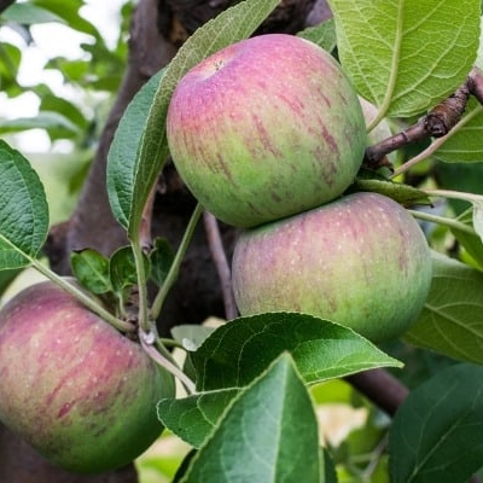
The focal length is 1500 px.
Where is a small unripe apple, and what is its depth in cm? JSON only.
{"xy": [266, 131], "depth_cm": 52.9}
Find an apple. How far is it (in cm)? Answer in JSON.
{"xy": [338, 266], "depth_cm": 53.2}
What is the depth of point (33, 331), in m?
0.57
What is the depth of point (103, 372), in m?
0.57
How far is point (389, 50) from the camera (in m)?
0.56
